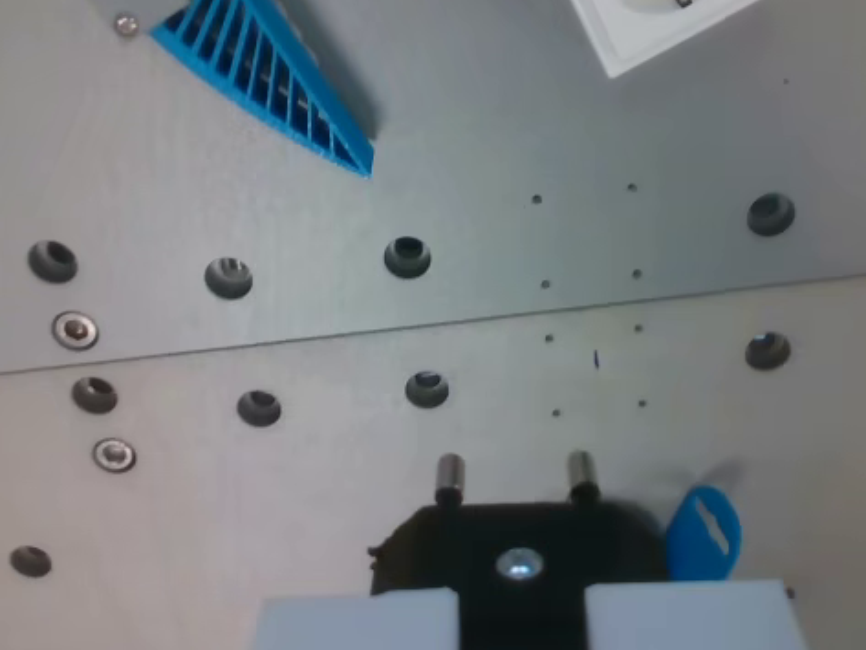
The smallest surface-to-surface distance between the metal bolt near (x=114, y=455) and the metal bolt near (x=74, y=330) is 4.3 cm.
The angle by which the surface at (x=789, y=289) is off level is 0 degrees.
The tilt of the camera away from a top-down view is 28 degrees.
